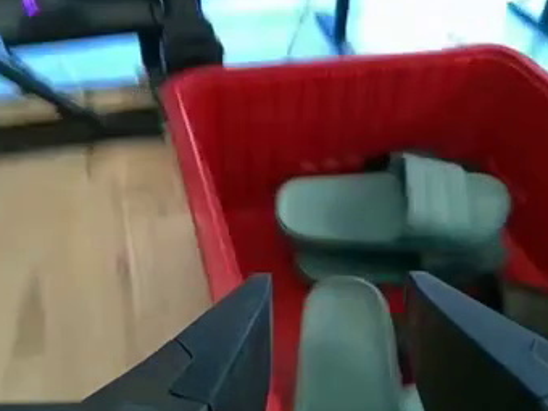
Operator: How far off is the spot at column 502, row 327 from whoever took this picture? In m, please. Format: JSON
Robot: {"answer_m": 0.077}
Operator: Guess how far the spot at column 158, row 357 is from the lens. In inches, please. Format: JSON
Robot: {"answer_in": 2.7}
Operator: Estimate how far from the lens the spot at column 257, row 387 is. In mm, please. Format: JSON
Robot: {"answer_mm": 84}
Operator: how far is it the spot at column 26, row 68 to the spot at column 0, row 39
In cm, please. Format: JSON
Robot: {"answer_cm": 32.7}
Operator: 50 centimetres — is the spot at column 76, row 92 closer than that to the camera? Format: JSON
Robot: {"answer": false}
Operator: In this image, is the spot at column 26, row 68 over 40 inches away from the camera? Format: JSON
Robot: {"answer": false}
